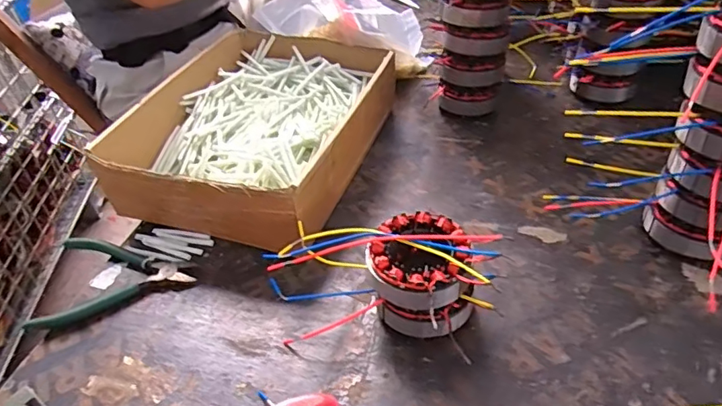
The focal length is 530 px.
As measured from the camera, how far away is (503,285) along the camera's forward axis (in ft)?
1.614

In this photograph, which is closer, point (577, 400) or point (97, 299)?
point (577, 400)

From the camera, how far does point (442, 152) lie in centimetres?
65.7

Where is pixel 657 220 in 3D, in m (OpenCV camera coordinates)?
(0.289, 0.017, 0.513)

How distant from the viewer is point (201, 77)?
2.232 ft

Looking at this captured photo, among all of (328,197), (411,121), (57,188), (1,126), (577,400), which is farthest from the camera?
(57,188)

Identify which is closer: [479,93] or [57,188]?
[479,93]

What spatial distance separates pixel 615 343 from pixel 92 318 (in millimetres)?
464

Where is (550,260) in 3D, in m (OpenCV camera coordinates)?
(0.184, 0.056, 0.514)

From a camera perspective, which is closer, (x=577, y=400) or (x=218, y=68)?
(x=577, y=400)

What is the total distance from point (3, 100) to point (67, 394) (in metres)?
0.942

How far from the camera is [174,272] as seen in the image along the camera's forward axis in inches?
20.32

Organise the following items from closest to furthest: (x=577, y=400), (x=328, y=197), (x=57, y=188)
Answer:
(x=577, y=400)
(x=328, y=197)
(x=57, y=188)

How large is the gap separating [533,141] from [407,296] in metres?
0.358

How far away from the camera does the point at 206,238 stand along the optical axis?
1.827 ft

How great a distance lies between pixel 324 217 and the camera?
22.00 inches

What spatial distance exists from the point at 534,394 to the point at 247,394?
0.745 feet

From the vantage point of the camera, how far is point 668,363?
16.74 inches

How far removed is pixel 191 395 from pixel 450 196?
33.5 cm

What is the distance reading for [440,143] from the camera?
67.3 cm

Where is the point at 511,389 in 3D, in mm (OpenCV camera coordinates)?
(118, 146, 413)

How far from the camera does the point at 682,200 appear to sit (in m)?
0.482

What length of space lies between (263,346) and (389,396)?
0.117m
